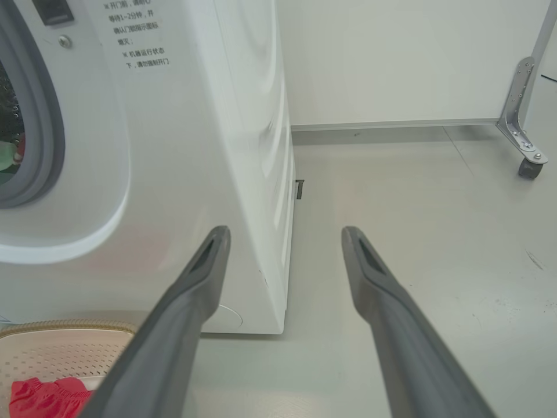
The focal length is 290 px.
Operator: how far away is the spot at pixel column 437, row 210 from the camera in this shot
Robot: About 632 mm
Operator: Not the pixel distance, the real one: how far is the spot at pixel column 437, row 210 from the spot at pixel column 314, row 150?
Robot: About 389 mm
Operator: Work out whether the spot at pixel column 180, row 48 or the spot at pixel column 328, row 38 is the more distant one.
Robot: The spot at pixel column 328, row 38
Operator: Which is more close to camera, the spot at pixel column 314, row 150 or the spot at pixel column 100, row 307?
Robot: The spot at pixel column 100, row 307
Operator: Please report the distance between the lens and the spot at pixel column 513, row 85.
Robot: About 680 mm
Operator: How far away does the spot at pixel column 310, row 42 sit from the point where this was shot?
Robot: About 673 mm
